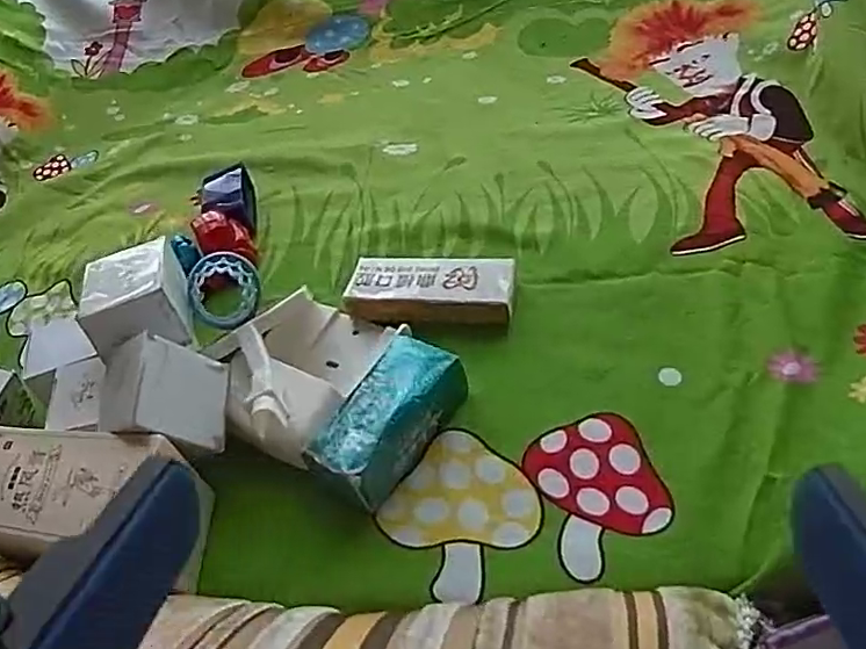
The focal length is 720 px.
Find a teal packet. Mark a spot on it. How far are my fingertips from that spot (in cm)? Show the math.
Where the fingertips would meet: at (503, 451), depth: about 12.9 cm
Teal packet: at (389, 422), depth: about 27.0 cm
Ahead = object depth - fingertip depth = 27.0 - 12.9 = 14.1 cm
Right of the fingertips: about -4.3 cm
Down from the fingertips: about 2.9 cm
Distance = sqrt(ahead^2 + right^2 + down^2) = sqrt(14.1^2 + (-4.3)^2 + 2.9^2) = 15.0 cm
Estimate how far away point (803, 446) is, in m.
0.26
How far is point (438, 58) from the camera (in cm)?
54.2
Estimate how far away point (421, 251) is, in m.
0.38
